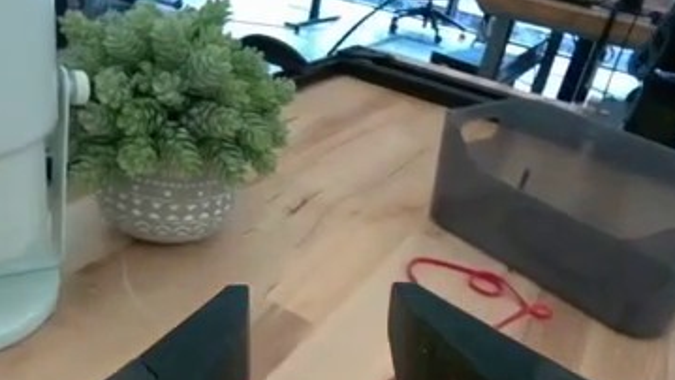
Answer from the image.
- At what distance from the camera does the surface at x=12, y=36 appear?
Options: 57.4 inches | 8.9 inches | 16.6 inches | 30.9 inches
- 8.9 inches
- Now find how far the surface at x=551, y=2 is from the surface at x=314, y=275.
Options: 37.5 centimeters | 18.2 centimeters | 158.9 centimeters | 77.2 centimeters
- 158.9 centimeters
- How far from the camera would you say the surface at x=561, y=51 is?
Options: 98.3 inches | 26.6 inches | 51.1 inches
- 98.3 inches
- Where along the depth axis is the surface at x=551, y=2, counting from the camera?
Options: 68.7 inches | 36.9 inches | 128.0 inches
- 68.7 inches
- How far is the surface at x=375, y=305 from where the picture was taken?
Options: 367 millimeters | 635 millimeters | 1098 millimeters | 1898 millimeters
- 367 millimeters
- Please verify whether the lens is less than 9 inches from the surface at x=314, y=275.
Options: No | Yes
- No
